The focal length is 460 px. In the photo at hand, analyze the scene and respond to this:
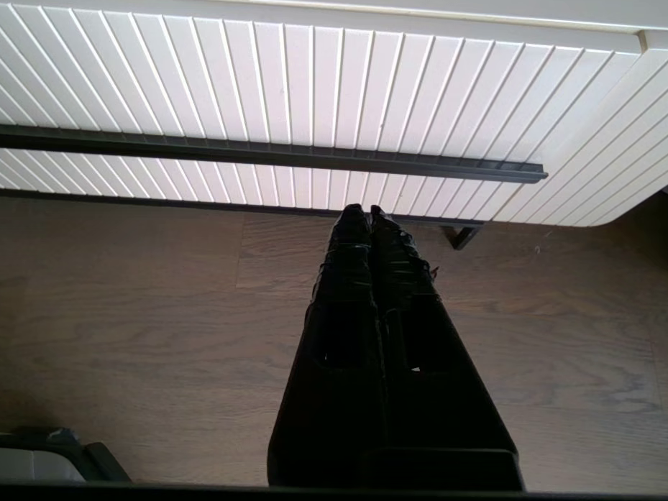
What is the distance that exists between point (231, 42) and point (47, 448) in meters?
0.367

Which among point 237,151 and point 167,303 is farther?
point 167,303

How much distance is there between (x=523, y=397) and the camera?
640 mm

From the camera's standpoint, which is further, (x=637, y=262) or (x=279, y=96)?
(x=637, y=262)

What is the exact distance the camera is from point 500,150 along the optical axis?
1.457ft

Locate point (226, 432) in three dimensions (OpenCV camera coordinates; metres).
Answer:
(-0.145, 0.245, 0.618)

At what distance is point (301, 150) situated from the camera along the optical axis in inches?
18.04

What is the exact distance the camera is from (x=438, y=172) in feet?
1.538

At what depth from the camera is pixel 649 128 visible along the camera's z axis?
1.329 feet

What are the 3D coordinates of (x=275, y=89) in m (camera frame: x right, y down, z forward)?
(-0.049, -0.134, 0.383)

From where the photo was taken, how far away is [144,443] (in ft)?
2.002

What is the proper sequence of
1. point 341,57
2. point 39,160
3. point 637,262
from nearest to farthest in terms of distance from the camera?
1. point 341,57
2. point 39,160
3. point 637,262

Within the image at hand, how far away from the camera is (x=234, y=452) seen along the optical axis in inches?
23.95

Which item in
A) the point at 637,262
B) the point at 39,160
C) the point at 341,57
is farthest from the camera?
the point at 637,262

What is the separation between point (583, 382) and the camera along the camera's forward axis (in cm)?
65.1

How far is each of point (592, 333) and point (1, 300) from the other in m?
0.867

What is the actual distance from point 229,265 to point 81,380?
25.9 cm

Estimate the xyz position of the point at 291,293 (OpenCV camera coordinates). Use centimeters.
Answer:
(-6.4, 6.4, 68.5)

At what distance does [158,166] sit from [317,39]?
26.4 cm

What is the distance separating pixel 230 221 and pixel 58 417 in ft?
1.188

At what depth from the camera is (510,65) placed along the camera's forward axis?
0.344 m

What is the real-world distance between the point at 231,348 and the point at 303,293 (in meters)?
0.131
